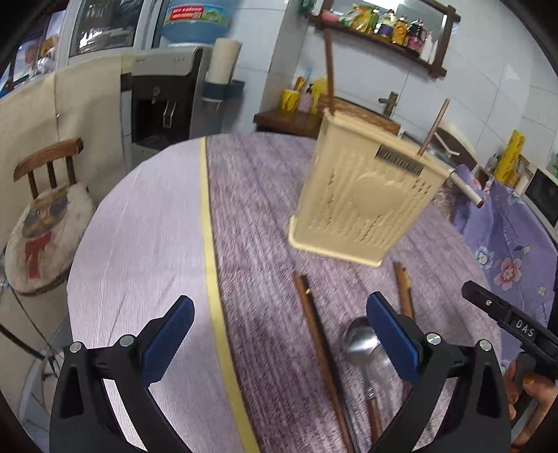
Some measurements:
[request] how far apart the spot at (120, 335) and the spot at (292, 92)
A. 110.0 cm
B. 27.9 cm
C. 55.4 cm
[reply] A. 110.0 cm
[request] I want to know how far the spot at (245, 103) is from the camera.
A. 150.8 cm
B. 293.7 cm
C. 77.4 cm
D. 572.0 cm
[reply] C. 77.4 cm
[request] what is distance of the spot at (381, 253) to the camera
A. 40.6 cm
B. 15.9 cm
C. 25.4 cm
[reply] C. 25.4 cm
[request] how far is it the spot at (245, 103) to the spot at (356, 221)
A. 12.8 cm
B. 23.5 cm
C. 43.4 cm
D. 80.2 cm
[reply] D. 80.2 cm
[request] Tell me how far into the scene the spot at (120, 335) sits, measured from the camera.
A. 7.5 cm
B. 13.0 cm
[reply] B. 13.0 cm
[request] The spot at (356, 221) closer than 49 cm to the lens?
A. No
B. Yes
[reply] B. Yes
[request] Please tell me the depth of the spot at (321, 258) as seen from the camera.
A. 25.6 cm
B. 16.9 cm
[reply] A. 25.6 cm
